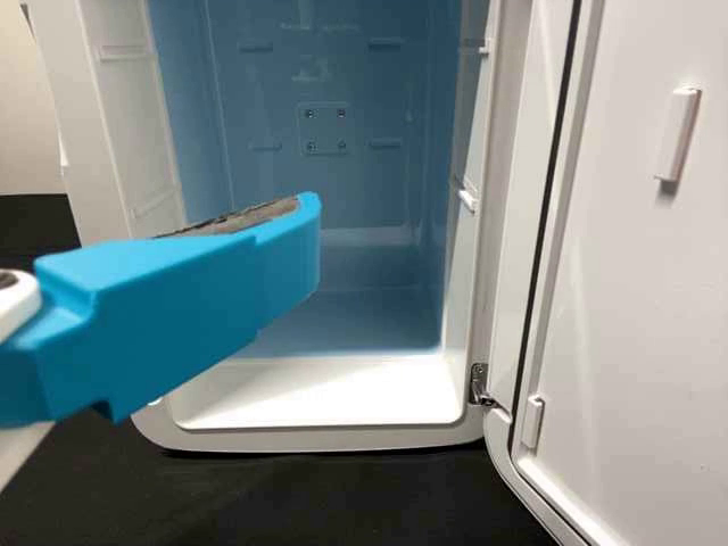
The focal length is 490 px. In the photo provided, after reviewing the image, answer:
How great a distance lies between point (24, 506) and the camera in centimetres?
33.9

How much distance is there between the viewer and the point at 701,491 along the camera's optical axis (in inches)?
8.52

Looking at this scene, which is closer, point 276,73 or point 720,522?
point 720,522

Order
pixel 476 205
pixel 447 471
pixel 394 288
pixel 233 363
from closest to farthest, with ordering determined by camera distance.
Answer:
1. pixel 476 205
2. pixel 447 471
3. pixel 233 363
4. pixel 394 288

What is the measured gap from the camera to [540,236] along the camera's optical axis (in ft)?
0.882

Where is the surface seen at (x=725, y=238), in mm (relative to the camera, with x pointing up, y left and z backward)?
(14, -139, -190)

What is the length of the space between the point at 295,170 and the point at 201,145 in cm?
9.5

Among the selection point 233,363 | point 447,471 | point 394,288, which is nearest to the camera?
point 447,471

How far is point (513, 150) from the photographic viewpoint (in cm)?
28.4

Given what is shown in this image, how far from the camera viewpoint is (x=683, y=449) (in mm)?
221

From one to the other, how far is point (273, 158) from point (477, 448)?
1.001 feet

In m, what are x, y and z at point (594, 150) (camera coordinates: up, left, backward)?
(0.058, -0.110, -0.235)

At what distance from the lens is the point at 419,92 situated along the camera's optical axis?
443 mm

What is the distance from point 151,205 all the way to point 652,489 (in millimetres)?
317

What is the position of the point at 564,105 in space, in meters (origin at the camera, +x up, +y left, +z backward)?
(0.082, -0.099, -0.242)

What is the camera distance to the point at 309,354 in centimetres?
43.3

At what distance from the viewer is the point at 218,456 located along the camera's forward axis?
1.223 feet

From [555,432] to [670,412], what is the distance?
0.259ft

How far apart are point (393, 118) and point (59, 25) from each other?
27.4 cm

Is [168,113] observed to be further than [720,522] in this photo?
Yes

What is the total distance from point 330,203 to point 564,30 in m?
0.284

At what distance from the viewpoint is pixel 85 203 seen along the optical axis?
280mm
